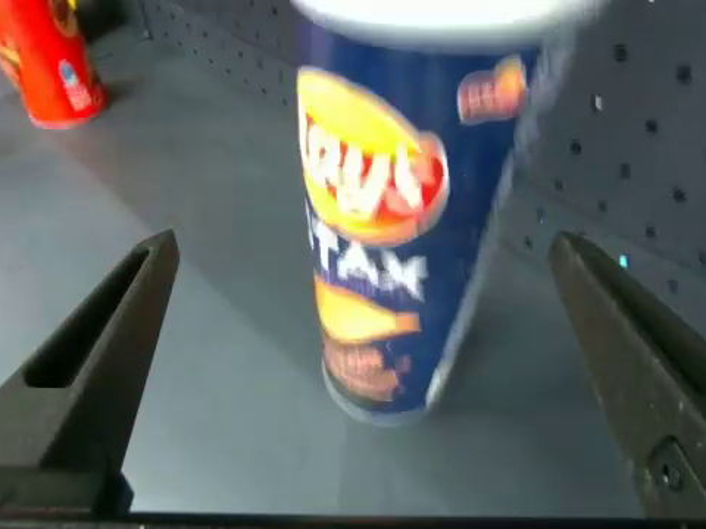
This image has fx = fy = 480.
**quick check: the spot at pixel <665, 181> or the can seen at <406, 234> closer to cam?**
the can seen at <406, 234>

**Going by depth from the camera, is the spot at pixel <280, 146> the nearer one relative to the spot at pixel <265, 503>?**
nope

**Who is nearer to the camera, the spot at pixel <281, 172> or the spot at pixel <577, 53>?**
the spot at pixel <577, 53>

**How much distance separates the camera from the spot at pixel <669, 66> in inches?**
8.5 in

**What depth would a depth sensor at the camera report for the spot at pixel <249, 88> in inches?**
16.8 in

**How far do you reckon the spot at pixel <281, 172> is from the can seen at <406, 234> in inches?**
9.8 in

**The spot at pixel <669, 66> is how far from the spot at pixel <249, 88> in inches?**
12.6 in

